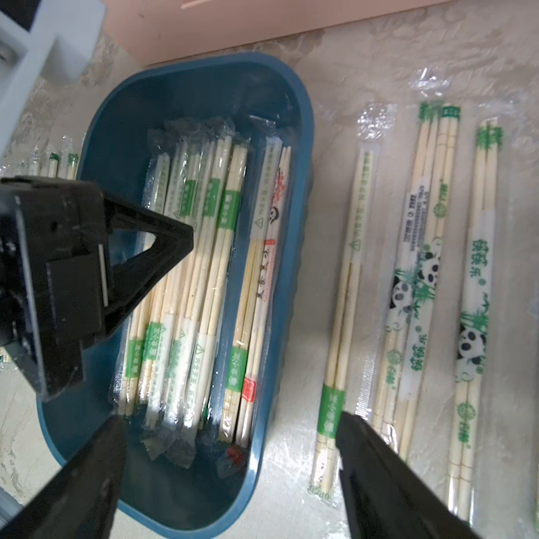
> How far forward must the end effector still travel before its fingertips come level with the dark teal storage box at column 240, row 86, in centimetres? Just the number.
15.2
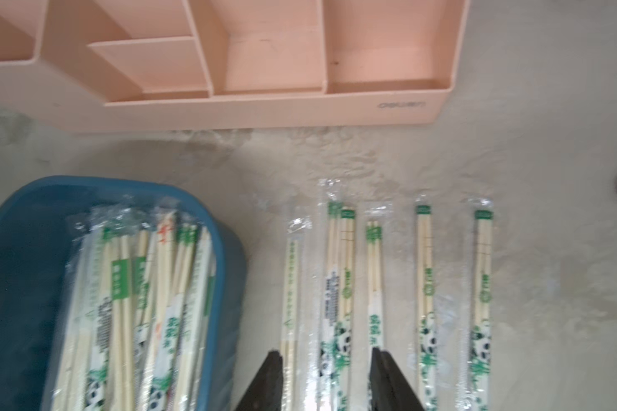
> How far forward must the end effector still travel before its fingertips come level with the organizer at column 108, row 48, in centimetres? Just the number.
15.6
